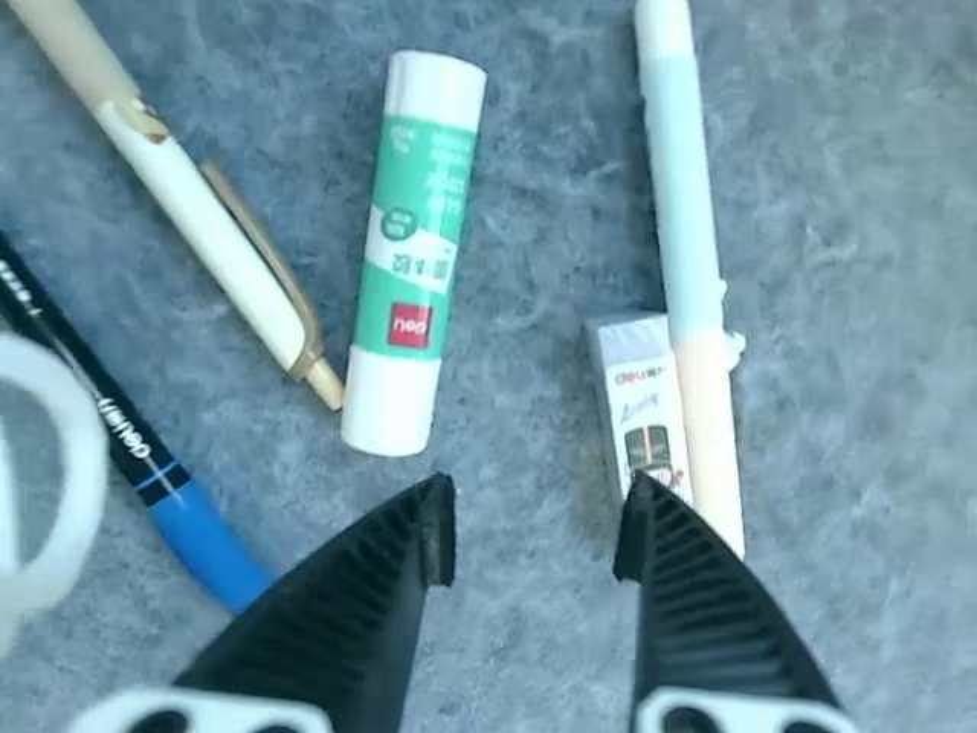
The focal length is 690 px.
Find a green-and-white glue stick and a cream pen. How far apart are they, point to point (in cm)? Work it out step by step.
Green-and-white glue stick: pixel (414, 251), depth ≈ 13.8 cm
Cream pen: pixel (183, 184), depth ≈ 14.3 cm
Offset in the image plane ≈ 5.0 cm
Depth offset = 14.3 - 13.8 = 0.5 cm
Total distance = sqrt(offset in the image plane^2 + depth offset^2) = sqrt(5.0^2 + 0.5^2) = 5.0 cm
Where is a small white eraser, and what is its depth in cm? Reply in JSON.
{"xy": [640, 406], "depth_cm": 15.1}
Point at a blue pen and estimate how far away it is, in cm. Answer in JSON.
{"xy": [128, 442], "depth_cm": 15.4}
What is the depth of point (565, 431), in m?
0.164
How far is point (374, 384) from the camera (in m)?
0.145
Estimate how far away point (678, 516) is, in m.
0.113
